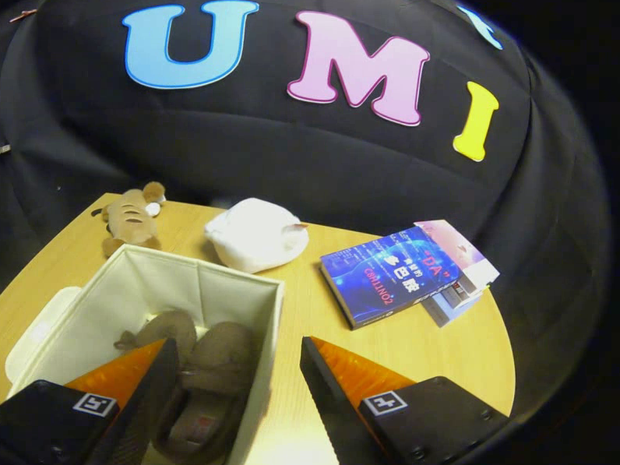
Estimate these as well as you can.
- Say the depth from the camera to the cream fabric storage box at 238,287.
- 0.263 meters.
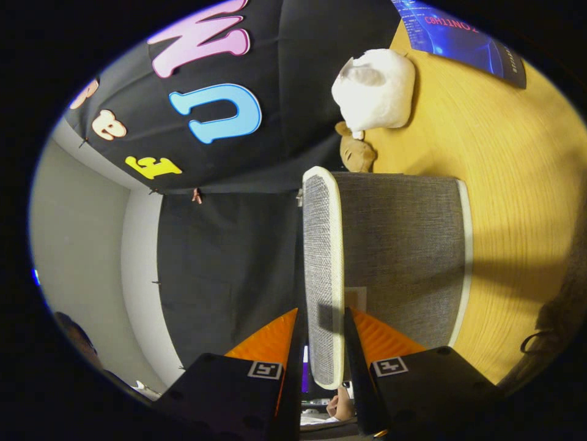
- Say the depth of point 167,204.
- 1.441 meters.
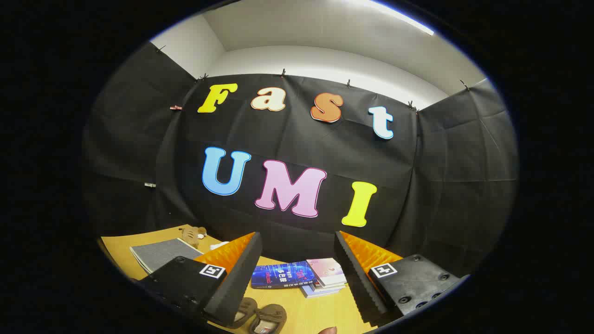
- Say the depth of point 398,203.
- 0.840 meters.
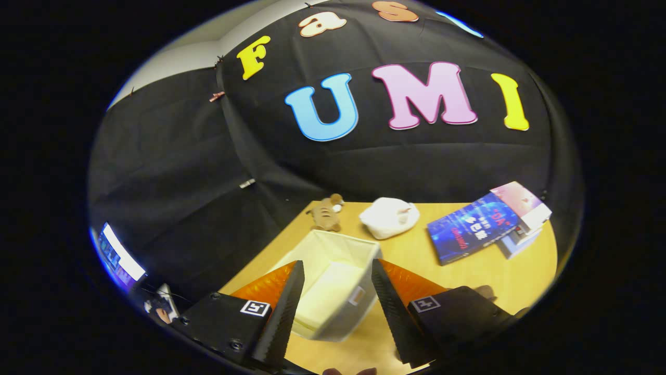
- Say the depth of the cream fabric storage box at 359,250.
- 0.391 meters.
